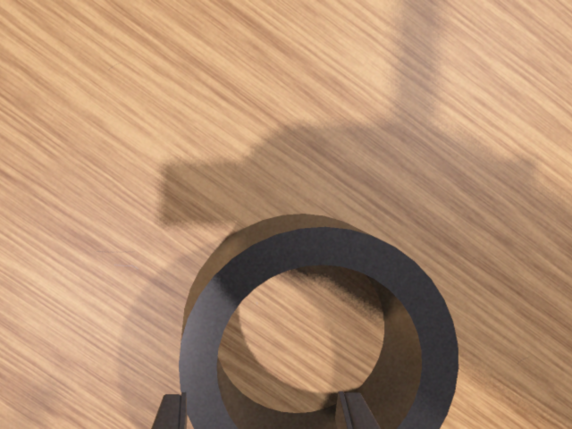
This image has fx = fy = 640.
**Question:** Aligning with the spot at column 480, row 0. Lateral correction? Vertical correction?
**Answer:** Right by 10.4 cm, up by 5.0 cm.

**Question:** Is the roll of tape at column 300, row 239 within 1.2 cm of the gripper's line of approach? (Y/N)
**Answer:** N.

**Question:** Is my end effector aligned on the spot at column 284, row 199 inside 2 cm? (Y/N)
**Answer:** N.

